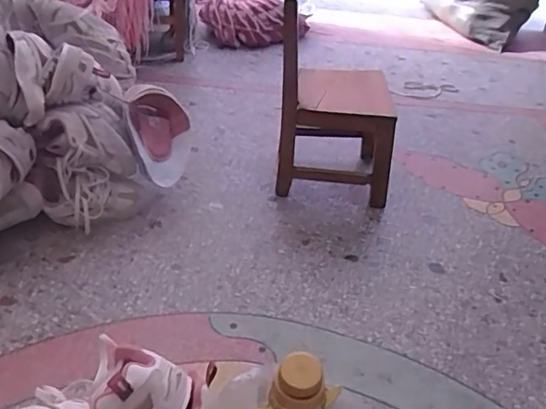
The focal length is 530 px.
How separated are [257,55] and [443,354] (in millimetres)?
1473

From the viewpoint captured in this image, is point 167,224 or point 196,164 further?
point 196,164

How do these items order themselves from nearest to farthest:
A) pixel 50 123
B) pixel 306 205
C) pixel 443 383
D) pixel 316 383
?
pixel 316 383
pixel 443 383
pixel 50 123
pixel 306 205

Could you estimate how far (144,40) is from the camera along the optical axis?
1.841 metres

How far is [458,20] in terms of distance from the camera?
7.920 feet

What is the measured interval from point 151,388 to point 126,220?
0.636 m

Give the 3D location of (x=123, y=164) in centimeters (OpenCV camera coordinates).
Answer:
(-32.5, -8.7, 116.0)

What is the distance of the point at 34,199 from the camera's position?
1.089 metres

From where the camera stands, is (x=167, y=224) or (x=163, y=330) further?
(x=167, y=224)

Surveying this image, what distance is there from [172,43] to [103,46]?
621 millimetres

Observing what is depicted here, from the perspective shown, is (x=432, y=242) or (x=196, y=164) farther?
(x=196, y=164)

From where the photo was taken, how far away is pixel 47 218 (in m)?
1.162

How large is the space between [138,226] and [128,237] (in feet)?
0.132

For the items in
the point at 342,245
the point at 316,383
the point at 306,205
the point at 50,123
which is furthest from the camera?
the point at 306,205

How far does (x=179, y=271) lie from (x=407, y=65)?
1.472 m

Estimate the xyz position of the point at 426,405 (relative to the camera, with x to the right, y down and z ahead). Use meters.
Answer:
(0.251, 0.328, 0.869)

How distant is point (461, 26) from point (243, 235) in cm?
176.6

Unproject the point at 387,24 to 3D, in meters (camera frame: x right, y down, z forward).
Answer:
(0.578, -0.912, 2.591)

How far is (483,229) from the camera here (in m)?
1.252

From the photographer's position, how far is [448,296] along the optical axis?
106.4cm

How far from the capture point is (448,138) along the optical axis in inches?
63.25

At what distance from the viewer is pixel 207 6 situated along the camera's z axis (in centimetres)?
217.1

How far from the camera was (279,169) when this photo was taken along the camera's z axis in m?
1.294
